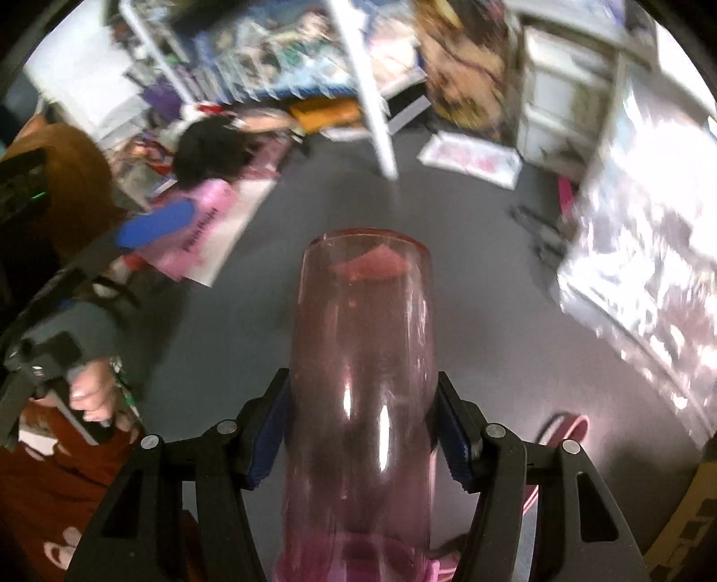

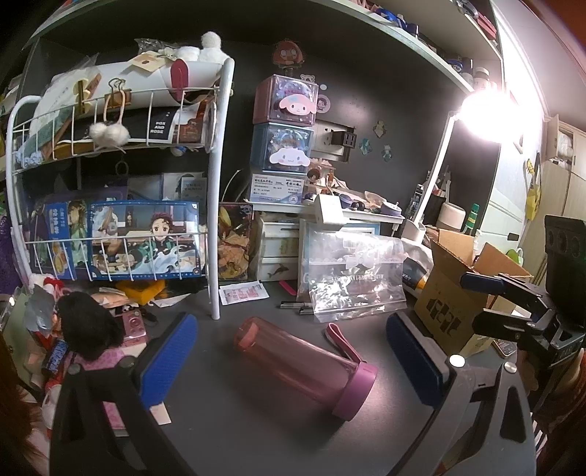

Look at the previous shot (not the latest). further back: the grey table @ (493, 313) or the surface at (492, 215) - the surface at (492, 215)
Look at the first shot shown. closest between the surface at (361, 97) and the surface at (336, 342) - the surface at (336, 342)
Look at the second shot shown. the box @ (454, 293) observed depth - 31.9 cm
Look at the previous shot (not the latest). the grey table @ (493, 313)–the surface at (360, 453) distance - 12.4 cm
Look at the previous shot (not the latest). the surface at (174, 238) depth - 22.7 cm
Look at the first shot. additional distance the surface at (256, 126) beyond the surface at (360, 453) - 18.1 cm
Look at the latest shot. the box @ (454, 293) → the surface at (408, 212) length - 40.5 cm
